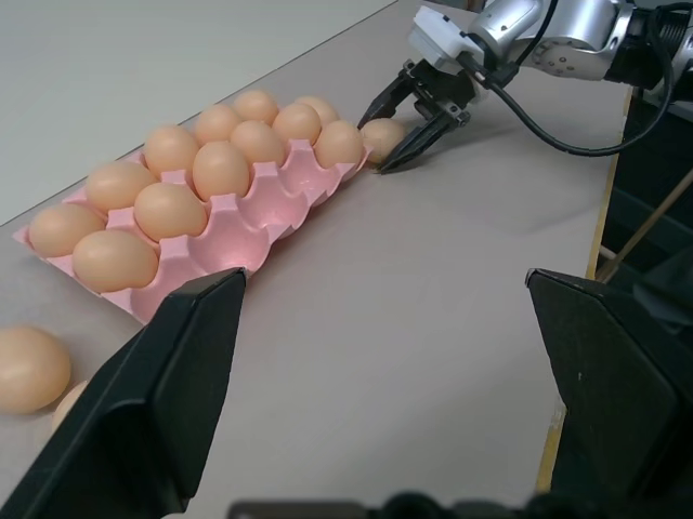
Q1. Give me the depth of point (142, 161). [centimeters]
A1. 30.3 centimeters

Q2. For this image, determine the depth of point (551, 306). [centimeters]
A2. 9.3 centimeters

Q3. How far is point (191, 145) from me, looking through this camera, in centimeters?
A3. 30.7 centimeters

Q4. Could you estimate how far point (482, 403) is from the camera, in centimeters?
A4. 24.6 centimeters

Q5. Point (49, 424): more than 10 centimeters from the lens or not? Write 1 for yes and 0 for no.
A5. 1

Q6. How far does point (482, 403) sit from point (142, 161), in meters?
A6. 0.279 meters

